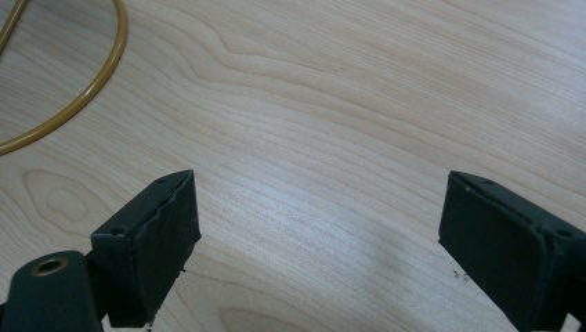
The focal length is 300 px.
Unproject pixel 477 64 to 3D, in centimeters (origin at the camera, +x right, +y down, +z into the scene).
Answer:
(10.6, -5.8, 17.1)

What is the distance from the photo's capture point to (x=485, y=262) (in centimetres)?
7.7

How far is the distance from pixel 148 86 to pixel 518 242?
0.183 m

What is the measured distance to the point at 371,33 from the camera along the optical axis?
0.183m

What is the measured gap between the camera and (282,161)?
0.152m

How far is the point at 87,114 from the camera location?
0.167 metres

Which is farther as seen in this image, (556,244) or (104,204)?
(104,204)

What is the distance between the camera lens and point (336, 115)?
0.528 feet

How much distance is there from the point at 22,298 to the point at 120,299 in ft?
0.055

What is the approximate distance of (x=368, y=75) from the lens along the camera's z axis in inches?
6.72

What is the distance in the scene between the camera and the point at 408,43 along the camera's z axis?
0.179m

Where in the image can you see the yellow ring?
[84, 97]

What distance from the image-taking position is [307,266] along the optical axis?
5.16 inches

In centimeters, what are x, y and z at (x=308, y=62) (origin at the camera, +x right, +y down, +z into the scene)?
(1.0, -6.0, 17.6)

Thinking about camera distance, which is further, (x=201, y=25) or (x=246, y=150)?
(x=201, y=25)

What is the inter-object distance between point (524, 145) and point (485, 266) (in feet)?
0.343

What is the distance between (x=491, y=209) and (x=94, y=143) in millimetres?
179

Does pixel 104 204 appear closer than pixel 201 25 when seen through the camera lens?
Yes
